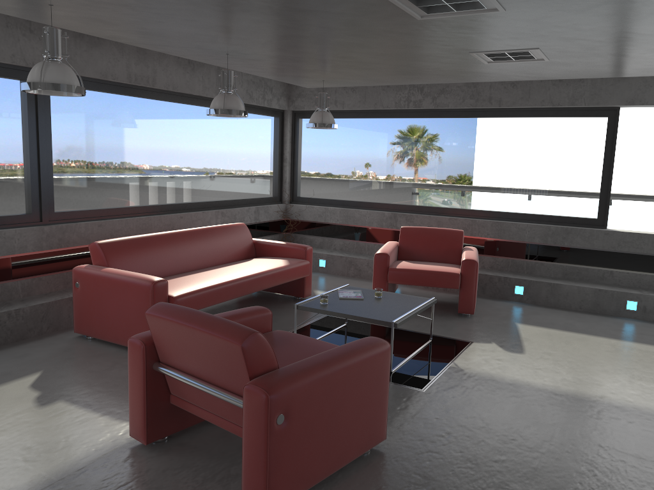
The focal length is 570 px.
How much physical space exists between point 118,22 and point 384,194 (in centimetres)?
511

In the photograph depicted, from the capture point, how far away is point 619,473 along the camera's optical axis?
322 centimetres

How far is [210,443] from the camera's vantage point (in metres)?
3.40

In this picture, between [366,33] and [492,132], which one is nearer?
[366,33]

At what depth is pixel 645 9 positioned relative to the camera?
3323 millimetres

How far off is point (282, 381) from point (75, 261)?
159 inches

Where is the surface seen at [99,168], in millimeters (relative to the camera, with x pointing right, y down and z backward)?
(-2485, -840, -6181)

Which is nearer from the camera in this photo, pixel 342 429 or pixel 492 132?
pixel 342 429

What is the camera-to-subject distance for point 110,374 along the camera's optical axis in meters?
4.39

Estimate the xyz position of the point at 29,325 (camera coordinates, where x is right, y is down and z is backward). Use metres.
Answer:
(-2.70, 0.73, -5.14)

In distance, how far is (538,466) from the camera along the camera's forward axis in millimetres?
3259

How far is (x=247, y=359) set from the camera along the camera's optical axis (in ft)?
8.81

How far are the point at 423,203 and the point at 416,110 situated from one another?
133cm

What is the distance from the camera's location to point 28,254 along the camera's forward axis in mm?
5407

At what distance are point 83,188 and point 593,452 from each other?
5284 mm

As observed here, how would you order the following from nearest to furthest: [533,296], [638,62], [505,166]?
1. [638,62]
2. [533,296]
3. [505,166]

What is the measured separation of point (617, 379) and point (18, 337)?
5.17 metres

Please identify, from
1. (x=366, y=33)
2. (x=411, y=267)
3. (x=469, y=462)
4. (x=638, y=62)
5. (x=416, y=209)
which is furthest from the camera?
(x=416, y=209)

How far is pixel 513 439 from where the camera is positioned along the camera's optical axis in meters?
3.58

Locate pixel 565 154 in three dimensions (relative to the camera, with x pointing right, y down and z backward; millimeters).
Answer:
(3061, -1168, -7269)

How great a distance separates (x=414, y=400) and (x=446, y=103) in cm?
486

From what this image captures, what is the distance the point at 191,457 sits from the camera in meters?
3.22
